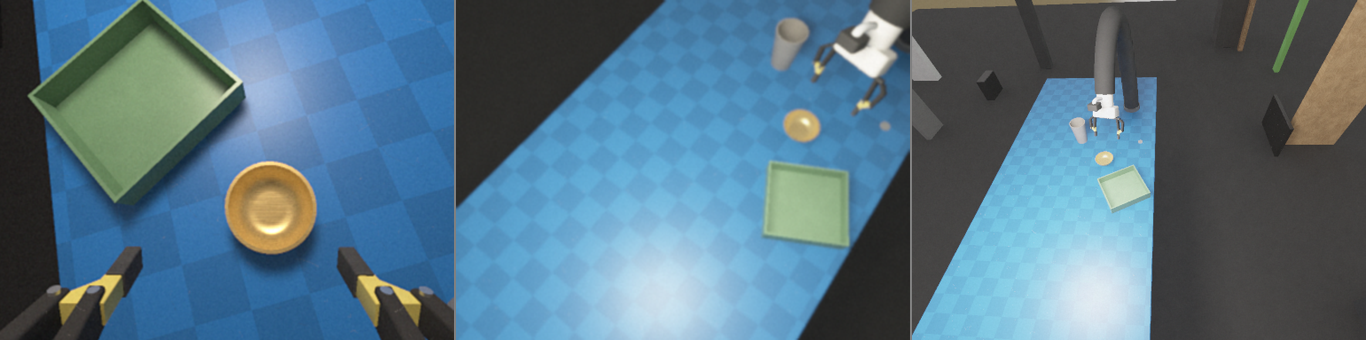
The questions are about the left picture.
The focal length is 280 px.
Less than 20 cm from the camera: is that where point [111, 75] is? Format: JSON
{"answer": false}
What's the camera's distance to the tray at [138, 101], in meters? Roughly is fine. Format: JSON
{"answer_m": 0.31}
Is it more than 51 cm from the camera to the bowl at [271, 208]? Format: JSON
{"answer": false}
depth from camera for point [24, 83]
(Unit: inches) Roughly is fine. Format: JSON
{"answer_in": 51}
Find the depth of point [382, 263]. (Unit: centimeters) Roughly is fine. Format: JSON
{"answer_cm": 24}
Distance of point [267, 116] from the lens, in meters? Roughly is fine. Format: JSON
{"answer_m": 0.29}
